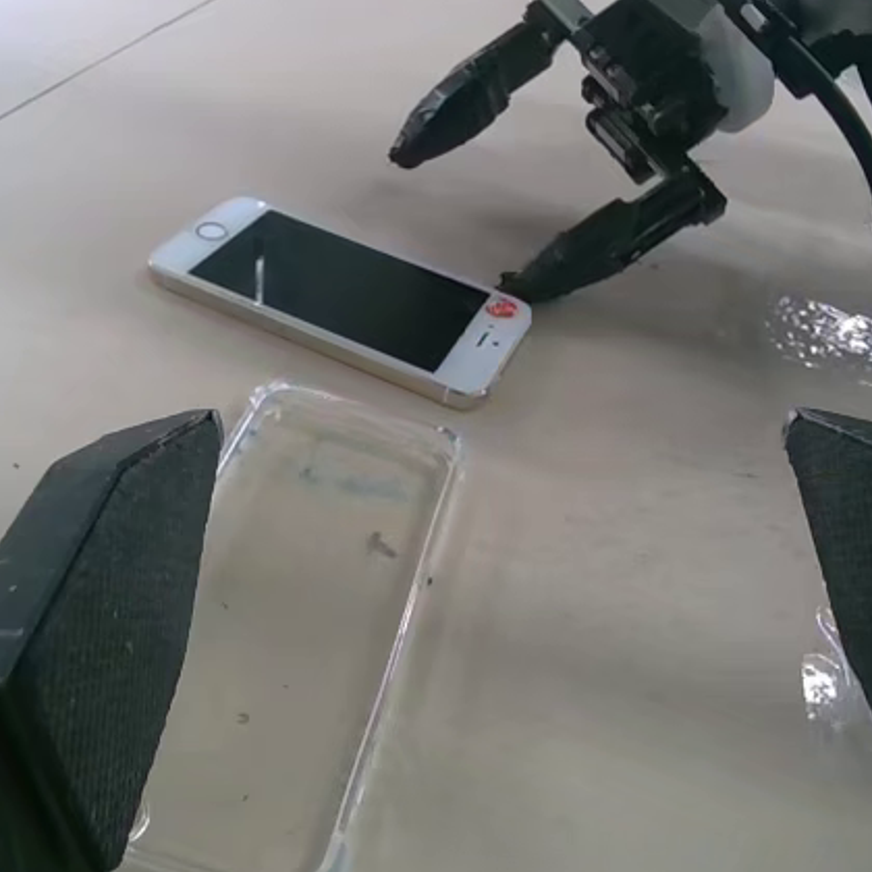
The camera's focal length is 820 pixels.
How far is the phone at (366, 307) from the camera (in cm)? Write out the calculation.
True span ~ 11.7 cm
Edges: (175, 234), (507, 361)
Span in the image = sqrt((507 - 175)**2 + (361 - 234)**2) = 355 px
Distance = focal length * true span / span in the image = 820 * 11.7 / 355 = 27.0 cm
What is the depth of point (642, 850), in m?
0.15
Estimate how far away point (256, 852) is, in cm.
14.5
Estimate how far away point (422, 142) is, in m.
0.31
